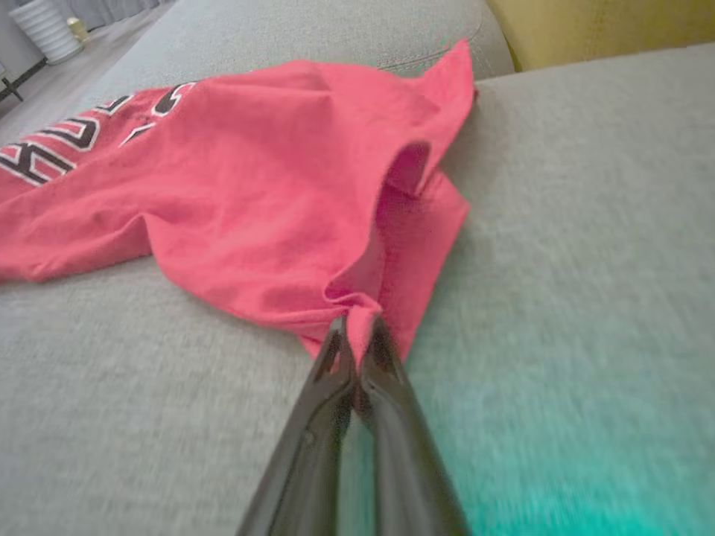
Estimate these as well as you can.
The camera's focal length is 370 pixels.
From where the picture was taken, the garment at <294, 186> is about 6 in away.
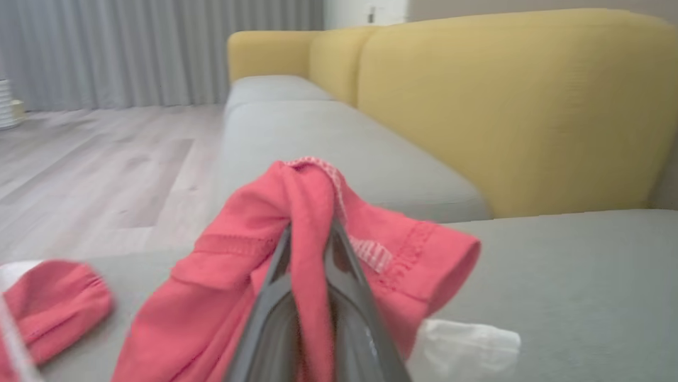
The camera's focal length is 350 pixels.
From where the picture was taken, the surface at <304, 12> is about 139 in away.
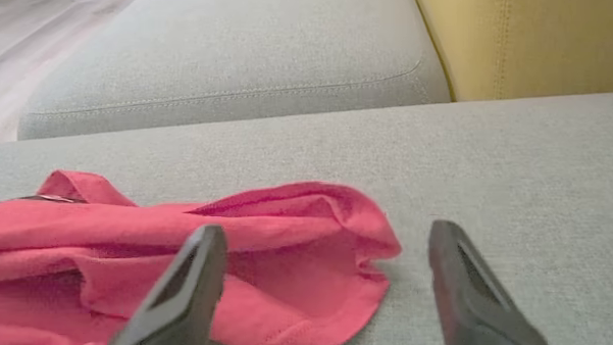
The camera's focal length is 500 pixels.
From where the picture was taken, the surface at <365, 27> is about 27 in away.
